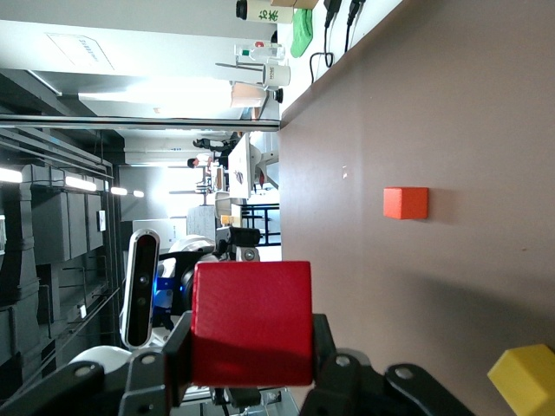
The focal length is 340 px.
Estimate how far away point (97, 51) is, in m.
2.67
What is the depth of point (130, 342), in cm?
33.4
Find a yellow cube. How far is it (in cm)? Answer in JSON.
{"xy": [525, 376], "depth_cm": 31.6}
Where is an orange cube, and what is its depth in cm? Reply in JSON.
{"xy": [405, 203], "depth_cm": 52.3}
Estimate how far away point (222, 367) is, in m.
0.13
